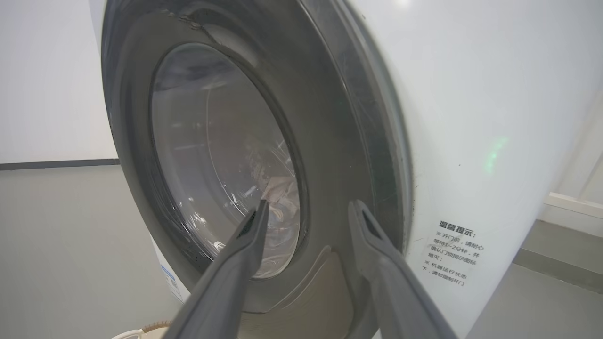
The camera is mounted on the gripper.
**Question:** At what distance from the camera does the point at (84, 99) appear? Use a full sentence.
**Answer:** From where the picture was taken, the point at (84, 99) is about 47.0 in away.

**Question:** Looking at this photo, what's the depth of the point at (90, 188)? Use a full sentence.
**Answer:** Seen from the camera, the point at (90, 188) lies at a depth of 43.3 in.

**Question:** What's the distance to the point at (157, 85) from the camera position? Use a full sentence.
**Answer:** Looking through the camera, the point at (157, 85) is about 11.3 in away.

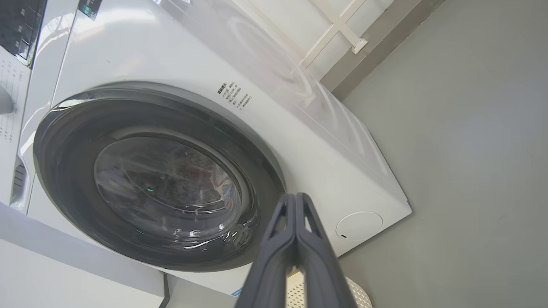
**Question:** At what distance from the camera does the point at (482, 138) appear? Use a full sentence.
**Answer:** From where the picture was taken, the point at (482, 138) is about 18.7 in away.

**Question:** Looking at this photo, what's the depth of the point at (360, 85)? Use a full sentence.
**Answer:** Seen from the camera, the point at (360, 85) lies at a depth of 41.2 in.

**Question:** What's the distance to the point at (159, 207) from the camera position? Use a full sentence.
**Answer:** Looking through the camera, the point at (159, 207) is about 22.8 in away.

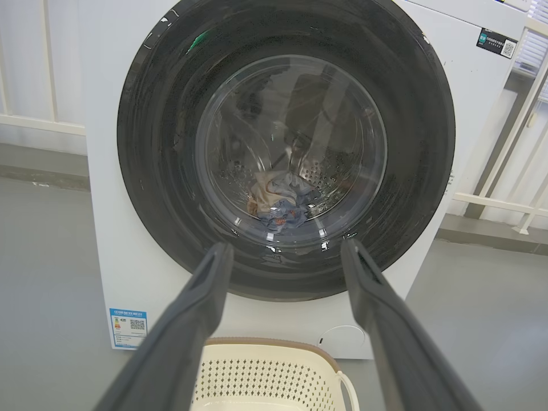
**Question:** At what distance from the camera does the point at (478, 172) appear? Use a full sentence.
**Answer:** From where the picture was taken, the point at (478, 172) is about 47.8 in away.

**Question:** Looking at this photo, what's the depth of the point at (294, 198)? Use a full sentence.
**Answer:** Seen from the camera, the point at (294, 198) lies at a depth of 20.0 in.

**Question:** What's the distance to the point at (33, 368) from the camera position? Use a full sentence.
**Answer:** Looking through the camera, the point at (33, 368) is about 20.3 in away.

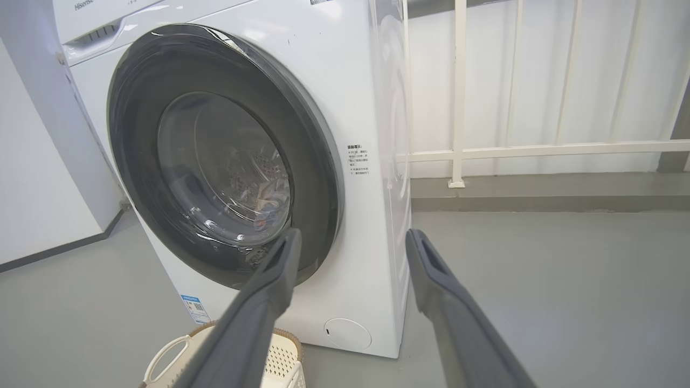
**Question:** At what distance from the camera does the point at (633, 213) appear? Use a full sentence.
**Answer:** From where the picture was taken, the point at (633, 213) is about 36.8 in away.

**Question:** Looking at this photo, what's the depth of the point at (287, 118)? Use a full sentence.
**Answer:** Seen from the camera, the point at (287, 118) lies at a depth of 13.7 in.

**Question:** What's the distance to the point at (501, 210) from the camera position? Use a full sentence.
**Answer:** Looking through the camera, the point at (501, 210) is about 42.5 in away.

